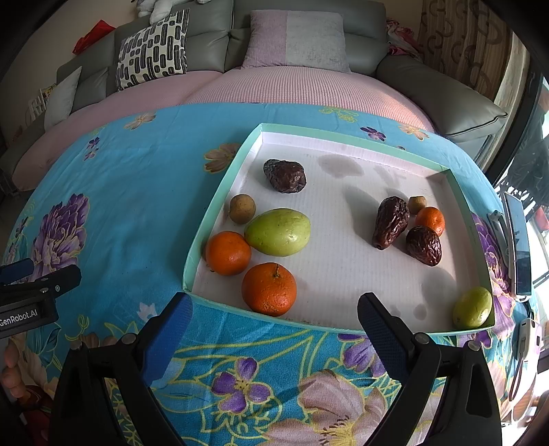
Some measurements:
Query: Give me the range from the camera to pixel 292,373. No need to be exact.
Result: ~13 centimeters
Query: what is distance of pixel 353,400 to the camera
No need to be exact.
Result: ~11 centimeters
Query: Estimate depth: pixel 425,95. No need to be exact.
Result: ~43 centimeters
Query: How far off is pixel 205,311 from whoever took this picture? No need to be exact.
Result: ~15 centimeters
